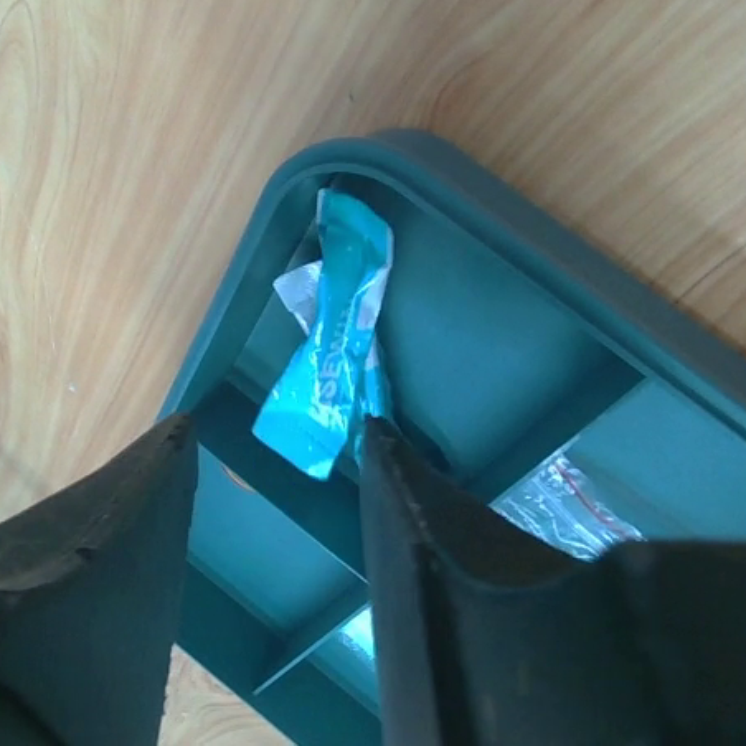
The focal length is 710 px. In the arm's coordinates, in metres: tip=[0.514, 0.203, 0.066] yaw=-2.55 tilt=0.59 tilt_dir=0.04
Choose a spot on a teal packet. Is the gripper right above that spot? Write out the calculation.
Teal packet: pixel (337, 344)
Going straight down, the gripper lands at: (341, 359)
Gap right in the picture ≈ -0.001 m
Gap up in the picture ≈ 0.003 m
Picture right, in the arm's axes = (cos(yaw), sin(yaw)) = (cos(-2.55), sin(-2.55)) = (-0.830, -0.558)
Picture up, in the arm's axes = (-sin(yaw), cos(yaw)) = (0.558, -0.830)
Move = gap right × picture right + gap up × picture up = -0.001 × (-0.830, -0.558) + 0.003 × (0.558, -0.830) = (0.003, -0.002) m
Goal = tip + move = (0.514, 0.203) + (0.003, -0.002) = (0.517, 0.201) m
Distance to move = √(0.003² + (-0.002)²) = 0.004 m
Lined up (within 0.02 m)? 0.004 < 0.02, so yes
